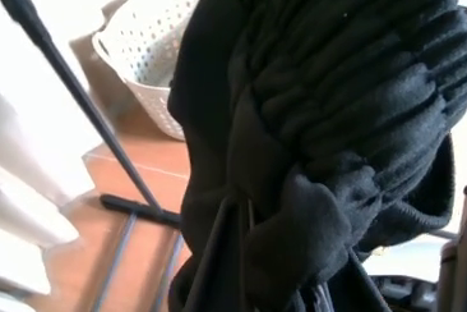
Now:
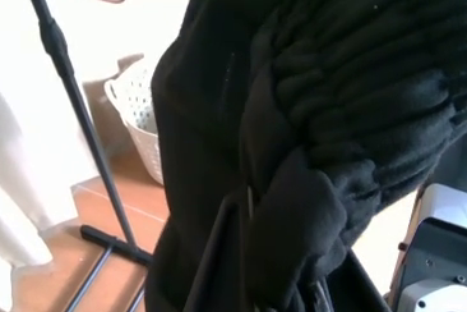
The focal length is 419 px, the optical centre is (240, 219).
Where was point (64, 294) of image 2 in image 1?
[97, 268]
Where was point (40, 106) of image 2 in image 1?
[29, 78]
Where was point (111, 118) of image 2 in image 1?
[107, 75]
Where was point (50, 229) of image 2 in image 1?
[69, 204]
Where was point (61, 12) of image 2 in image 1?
out of view
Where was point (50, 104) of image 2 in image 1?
[39, 73]
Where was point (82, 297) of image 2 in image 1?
[115, 268]
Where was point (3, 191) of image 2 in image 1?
[12, 176]
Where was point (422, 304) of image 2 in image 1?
out of view
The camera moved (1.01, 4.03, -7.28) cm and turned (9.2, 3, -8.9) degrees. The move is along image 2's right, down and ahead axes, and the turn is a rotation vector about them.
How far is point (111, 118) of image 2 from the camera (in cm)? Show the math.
Match in image 1: (107, 75)
Lens distortion: small
Corrected for the turn = (107, 75) rotated by (-9.2, -3, 8.9) degrees = (107, 125)
Disparity in y = 125 - 118 = 7 px, too small to triangulate
Estimated depth: about 142.7 cm
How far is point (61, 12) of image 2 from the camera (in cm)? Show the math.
Match in image 1: out of view, so can't triangulate
Estimated depth: about 106.4 cm
